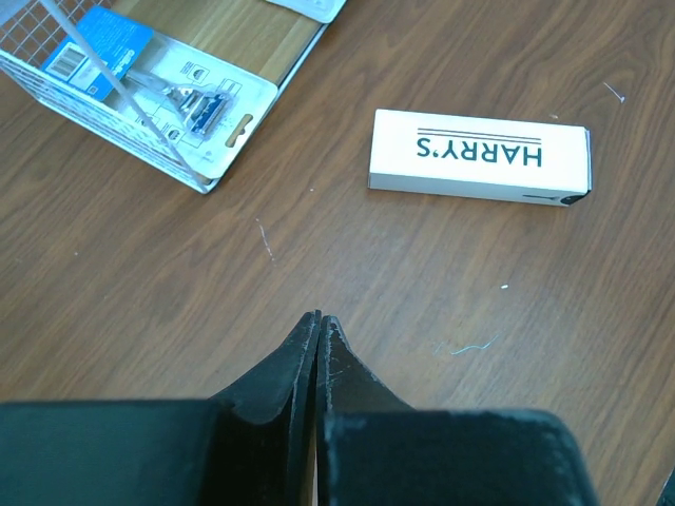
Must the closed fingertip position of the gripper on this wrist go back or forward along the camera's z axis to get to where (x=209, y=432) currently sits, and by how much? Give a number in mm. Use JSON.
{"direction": "back", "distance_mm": 115}

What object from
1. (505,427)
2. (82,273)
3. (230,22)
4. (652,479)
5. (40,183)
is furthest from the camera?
(230,22)

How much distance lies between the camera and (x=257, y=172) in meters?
0.35

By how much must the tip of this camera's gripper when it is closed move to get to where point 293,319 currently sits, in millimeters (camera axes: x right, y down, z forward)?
(-31, 25, 172)

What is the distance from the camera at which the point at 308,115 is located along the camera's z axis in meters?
0.37

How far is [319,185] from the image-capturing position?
1.150ft

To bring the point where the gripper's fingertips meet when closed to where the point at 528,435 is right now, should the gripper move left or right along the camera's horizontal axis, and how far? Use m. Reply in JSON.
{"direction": "right", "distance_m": 0.023}

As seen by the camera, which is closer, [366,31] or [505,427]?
[505,427]

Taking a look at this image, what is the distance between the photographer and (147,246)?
341 millimetres

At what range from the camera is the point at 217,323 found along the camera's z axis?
0.32 m

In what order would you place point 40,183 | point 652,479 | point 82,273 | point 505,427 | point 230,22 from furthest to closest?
point 230,22, point 40,183, point 82,273, point 652,479, point 505,427

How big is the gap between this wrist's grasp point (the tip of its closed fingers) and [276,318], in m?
0.18

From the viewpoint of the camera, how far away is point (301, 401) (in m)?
0.08

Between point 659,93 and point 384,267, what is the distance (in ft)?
0.97

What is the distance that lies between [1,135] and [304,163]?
0.28m

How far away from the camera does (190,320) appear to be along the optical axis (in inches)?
12.69

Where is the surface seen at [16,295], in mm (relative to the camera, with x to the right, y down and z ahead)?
(-268, 32, 332)

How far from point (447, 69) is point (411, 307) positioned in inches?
8.86

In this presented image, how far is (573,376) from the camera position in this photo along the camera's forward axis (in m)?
0.30

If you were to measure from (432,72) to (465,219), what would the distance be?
0.15 meters

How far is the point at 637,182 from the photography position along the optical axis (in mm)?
342

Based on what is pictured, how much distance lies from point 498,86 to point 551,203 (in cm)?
12.1

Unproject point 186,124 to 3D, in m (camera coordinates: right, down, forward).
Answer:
(-0.131, -0.109, 0.338)

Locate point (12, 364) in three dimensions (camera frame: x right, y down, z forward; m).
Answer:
(-0.260, 0.084, 0.318)

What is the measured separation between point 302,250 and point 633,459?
0.28 m

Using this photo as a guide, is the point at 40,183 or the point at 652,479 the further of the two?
the point at 40,183

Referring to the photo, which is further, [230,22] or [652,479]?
[230,22]
